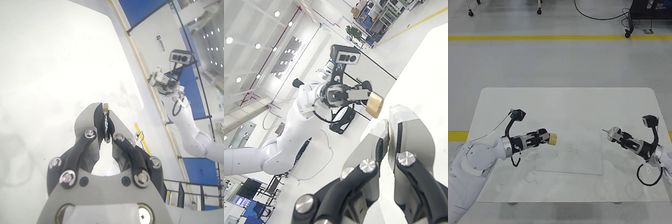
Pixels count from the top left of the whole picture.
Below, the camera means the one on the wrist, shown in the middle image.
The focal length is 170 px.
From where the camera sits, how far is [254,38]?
5716 mm

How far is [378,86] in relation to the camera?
2708 millimetres

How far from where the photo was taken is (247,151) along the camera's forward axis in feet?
2.134

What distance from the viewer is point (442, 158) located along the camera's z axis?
278 mm

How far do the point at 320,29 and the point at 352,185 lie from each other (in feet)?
23.315

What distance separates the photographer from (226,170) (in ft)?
2.013

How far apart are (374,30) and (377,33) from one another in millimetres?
139

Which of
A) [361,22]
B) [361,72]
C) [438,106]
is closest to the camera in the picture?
[438,106]

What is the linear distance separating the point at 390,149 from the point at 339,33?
22.902ft

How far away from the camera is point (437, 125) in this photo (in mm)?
337

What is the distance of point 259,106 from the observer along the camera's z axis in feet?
21.460

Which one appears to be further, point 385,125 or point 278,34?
point 278,34

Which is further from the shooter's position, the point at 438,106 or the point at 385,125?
the point at 438,106

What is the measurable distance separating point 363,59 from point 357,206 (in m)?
2.758

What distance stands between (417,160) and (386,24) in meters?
6.928

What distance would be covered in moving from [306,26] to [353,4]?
207.2 cm

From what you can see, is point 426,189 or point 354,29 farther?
point 354,29

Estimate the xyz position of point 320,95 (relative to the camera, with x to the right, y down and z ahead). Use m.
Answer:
(-0.038, -0.045, 0.463)

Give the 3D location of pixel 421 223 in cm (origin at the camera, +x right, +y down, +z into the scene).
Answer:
(3.1, 4.2, 5.4)

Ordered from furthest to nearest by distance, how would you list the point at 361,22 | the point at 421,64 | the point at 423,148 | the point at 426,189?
the point at 361,22
the point at 421,64
the point at 423,148
the point at 426,189

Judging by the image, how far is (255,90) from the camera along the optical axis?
6.673 m

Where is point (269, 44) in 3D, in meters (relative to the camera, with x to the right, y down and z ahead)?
(-2.245, -2.339, 6.485)

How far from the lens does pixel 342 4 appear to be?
5.216 meters
